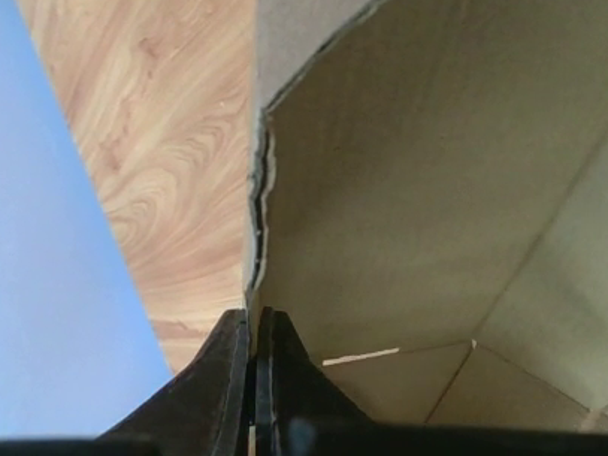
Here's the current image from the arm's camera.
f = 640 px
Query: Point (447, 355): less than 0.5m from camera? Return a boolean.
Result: true
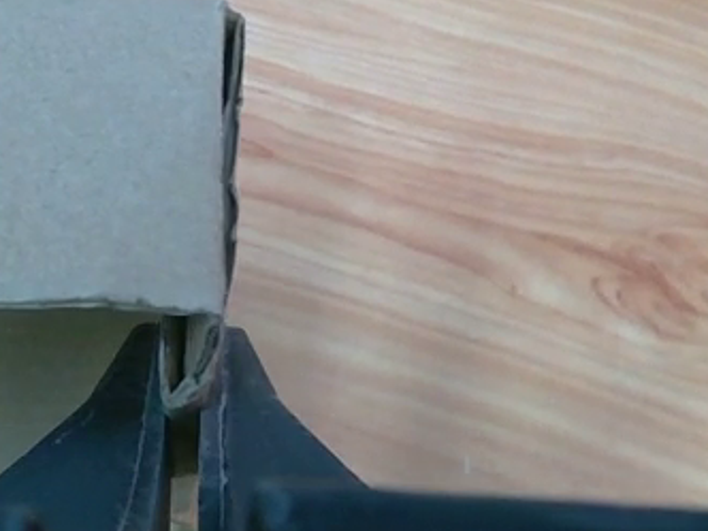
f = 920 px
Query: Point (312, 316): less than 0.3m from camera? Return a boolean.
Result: true
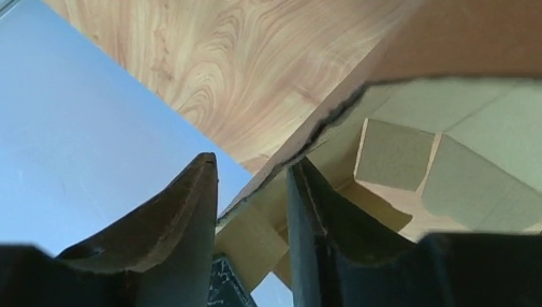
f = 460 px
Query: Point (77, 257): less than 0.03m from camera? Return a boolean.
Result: false
